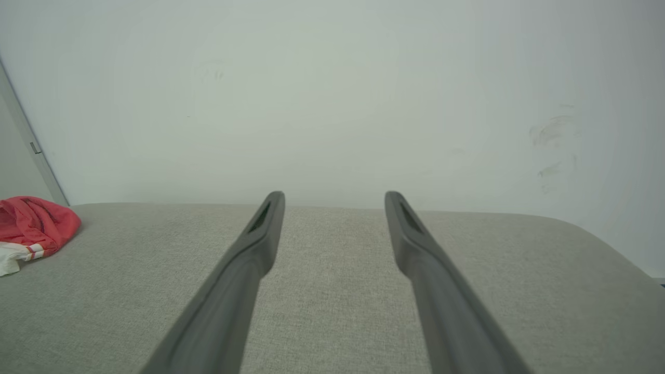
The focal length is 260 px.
Query: Which one is more in the foreground, pixel <415, 250> or pixel <48, 224>? Format: JSON
Result: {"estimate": "pixel <415, 250>"}
Query: Pixel <599, 334> and pixel <149, 31>: how much farther off is the second one (mm)? Format: JSON
Result: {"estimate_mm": 338}
Query: What's the distance between pixel <599, 334> and pixel <415, 250> (mm)? Format: JSON
Result: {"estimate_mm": 298}
Query: Give an estimate of the distance between pixel <316, 192> and pixel <149, 31>. In mm, please. Format: JSON
Result: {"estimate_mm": 538}
Query: What's the z-distance of pixel <324, 336> from the camera (mm)? Format: JSON
Result: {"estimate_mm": 235}
Query: I'd like the distance from the camera to pixel <316, 192>. In mm, please. Format: JSON
Result: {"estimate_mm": 661}
